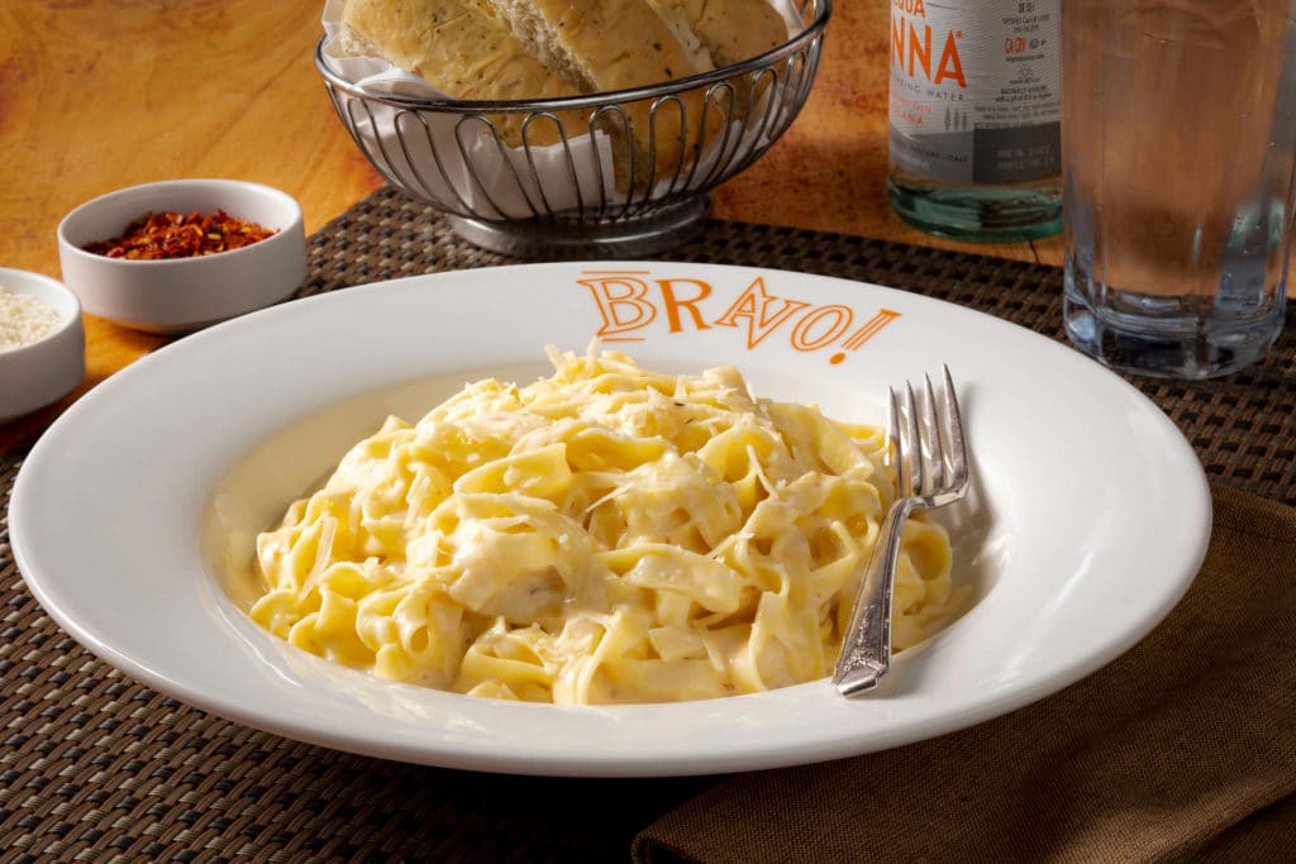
<question>Okay, the fettuccine pasta versus the basket pedestal base: which one's closer to the camera?
1. the basket pedestal base
2. the fettuccine pasta</question>
<answer>2. the fettuccine pasta</answer>
<question>How far do you reckon the fettuccine pasta near (x=599, y=540) is from the basket pedestal base near (x=587, y=233)?
1. 109.8 centimeters
2. 40.2 centimeters
3. 24.3 centimeters
4. 66.5 centimeters</question>
<answer>3. 24.3 centimeters</answer>
<question>Find the depth of the spot at pixel (x=1221, y=134).
1. 142.0 centimeters
2. 69.2 centimeters
3. 291.1 centimeters</question>
<answer>2. 69.2 centimeters</answer>
<question>Is it the spot at pixel (x=143, y=424) or the fork handle that's closer to the camera?
1. the fork handle
2. the spot at pixel (x=143, y=424)</question>
<answer>1. the fork handle</answer>
<question>Can you tell how far the silver fork is from the camera?
1. 124.2 centimeters
2. 32.0 centimeters
3. 63.0 centimeters
4. 244.8 centimeters</question>
<answer>3. 63.0 centimeters</answer>
<question>In this picture, how far from the camera is the spot at pixel (x=1146, y=554)?
1. 13.2 centimeters
2. 56.6 centimeters
3. 27.3 centimeters</question>
<answer>2. 56.6 centimeters</answer>
<question>What's the distance to the spot at pixel (x=989, y=524) from the camera position?
1. 32.8 centimeters
2. 62.7 centimeters
3. 8.9 centimeters
4. 17.1 centimeters</question>
<answer>2. 62.7 centimeters</answer>
<question>I want to know how far the silver fork near (x=915, y=488) is from the spot at pixel (x=1221, y=134).
1. 15.3 centimeters
2. 23.4 centimeters
3. 10.0 centimeters</question>
<answer>1. 15.3 centimeters</answer>
